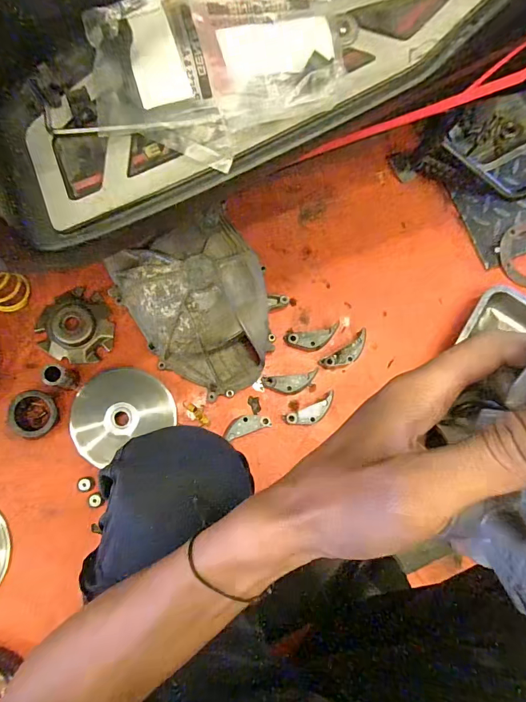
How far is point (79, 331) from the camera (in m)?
0.591
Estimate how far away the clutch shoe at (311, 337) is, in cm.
61.4
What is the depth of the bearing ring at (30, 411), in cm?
56.7
